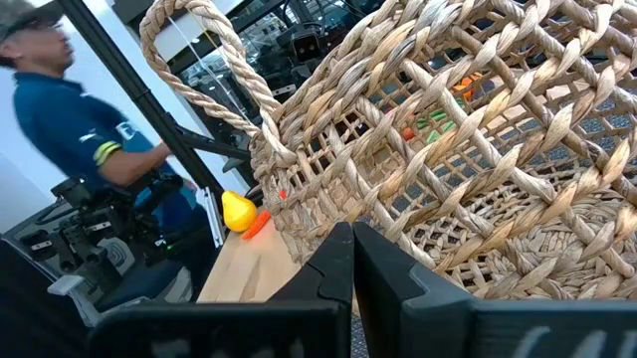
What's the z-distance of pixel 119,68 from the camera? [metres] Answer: about 0.678 metres
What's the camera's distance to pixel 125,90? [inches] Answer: about 27.4 inches
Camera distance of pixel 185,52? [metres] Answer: about 3.687 metres
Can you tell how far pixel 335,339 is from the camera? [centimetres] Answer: about 3.6 centimetres
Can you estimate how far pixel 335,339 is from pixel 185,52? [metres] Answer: about 4.250 metres
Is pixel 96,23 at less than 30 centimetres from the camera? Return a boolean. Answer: false
